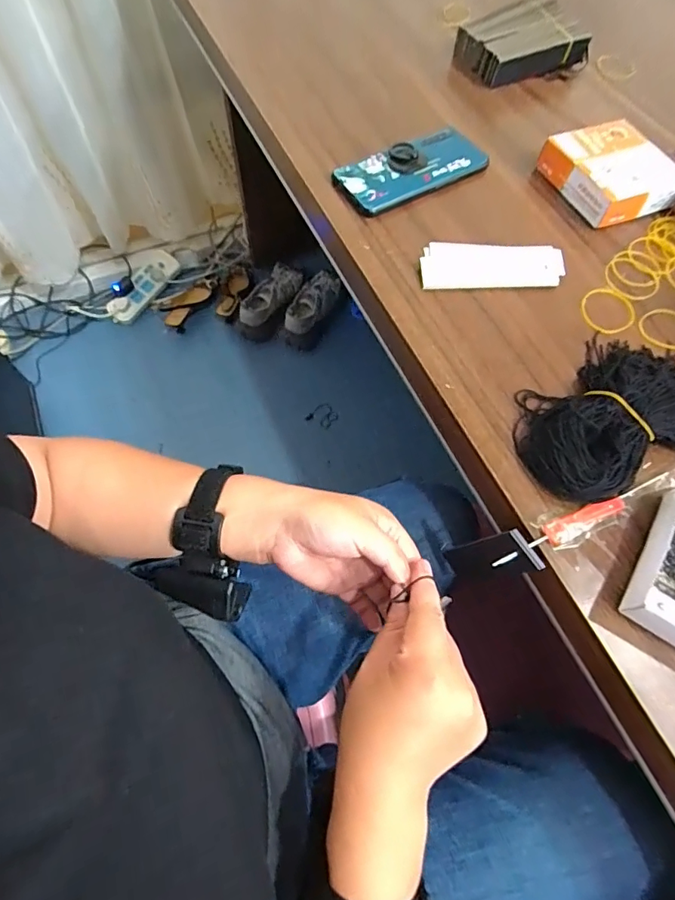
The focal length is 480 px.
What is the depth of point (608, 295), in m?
0.432
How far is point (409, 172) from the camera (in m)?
0.493
